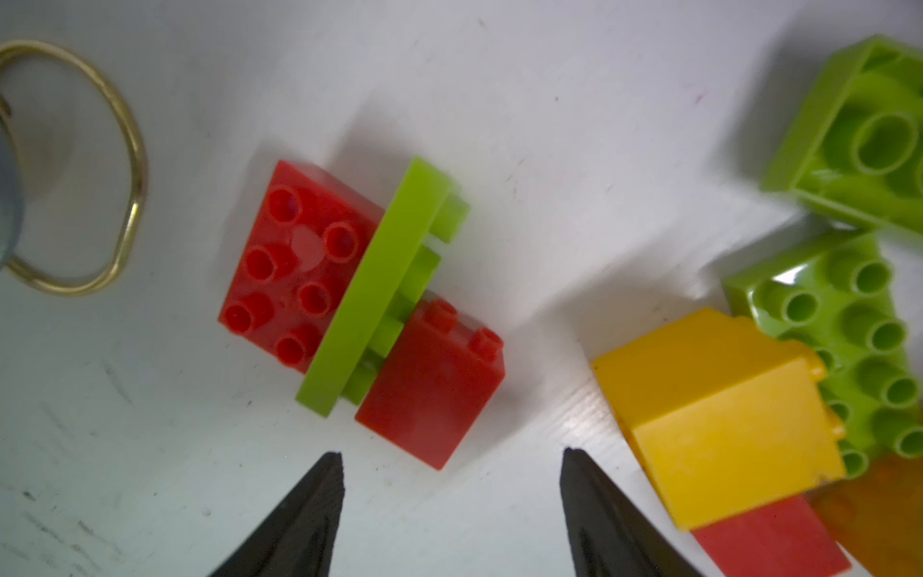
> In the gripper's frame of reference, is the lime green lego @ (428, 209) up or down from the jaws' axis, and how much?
7.1 cm up
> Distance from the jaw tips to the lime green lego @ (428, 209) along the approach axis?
0.5 cm
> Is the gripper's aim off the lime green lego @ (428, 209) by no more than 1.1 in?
nope
